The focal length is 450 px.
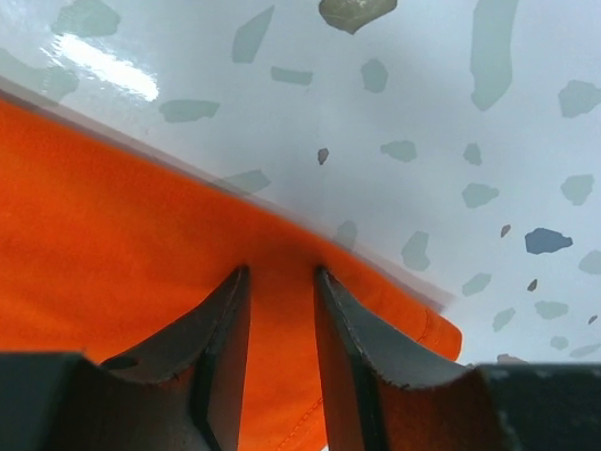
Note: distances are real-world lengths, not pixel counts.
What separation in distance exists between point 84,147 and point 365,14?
3.11 inches

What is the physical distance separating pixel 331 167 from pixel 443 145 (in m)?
0.033

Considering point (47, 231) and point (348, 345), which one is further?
point (47, 231)

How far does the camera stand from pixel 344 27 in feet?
0.357

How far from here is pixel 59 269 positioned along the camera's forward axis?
5.31 inches

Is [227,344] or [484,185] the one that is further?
[484,185]

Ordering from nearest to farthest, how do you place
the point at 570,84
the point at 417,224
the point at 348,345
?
1. the point at 348,345
2. the point at 570,84
3. the point at 417,224

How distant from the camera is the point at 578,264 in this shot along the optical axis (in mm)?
171

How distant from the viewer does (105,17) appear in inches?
3.93

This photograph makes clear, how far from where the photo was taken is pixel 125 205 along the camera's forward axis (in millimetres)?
127

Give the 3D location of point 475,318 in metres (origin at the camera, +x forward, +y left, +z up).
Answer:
(0.182, -0.070, -0.037)

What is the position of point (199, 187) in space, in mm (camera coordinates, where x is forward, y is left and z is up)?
(128, 29, 11)

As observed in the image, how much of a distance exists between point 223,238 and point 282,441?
0.401 feet

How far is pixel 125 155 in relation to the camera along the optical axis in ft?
0.393

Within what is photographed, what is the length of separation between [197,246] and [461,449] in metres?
0.113

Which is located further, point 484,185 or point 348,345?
point 484,185

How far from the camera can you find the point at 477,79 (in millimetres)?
121

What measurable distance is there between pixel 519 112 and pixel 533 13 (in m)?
0.027

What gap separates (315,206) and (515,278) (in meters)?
0.086

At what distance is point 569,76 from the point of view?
0.125 metres

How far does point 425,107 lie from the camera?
12.4 cm

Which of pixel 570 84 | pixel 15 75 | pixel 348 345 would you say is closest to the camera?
pixel 348 345

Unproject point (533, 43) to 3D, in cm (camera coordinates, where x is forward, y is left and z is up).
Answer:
(11.8, -6.1, 4.7)
